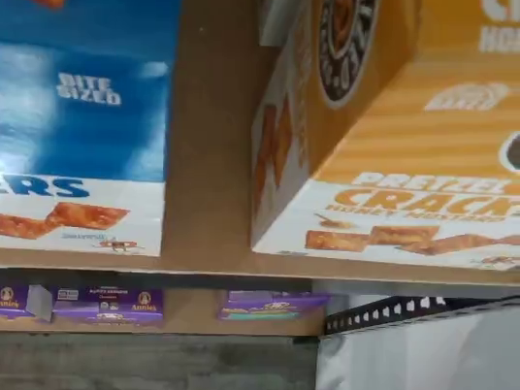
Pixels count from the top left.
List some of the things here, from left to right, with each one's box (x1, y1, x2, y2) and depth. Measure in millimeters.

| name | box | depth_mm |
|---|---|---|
| purple snack box | [53, 286, 163, 325] | 748 |
| purple snack box | [218, 290, 330, 320] | 801 |
| black metal rack | [324, 296, 520, 337] | 683 |

